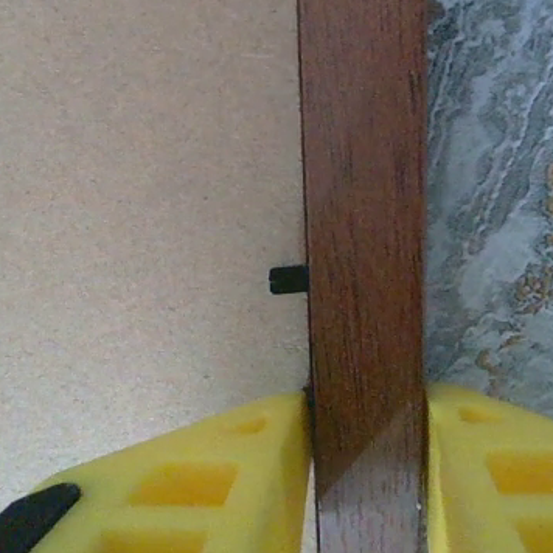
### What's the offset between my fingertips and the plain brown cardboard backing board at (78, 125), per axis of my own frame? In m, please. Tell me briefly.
0.046 m left, 0.039 m up and 0.025 m forward, gripper frame.

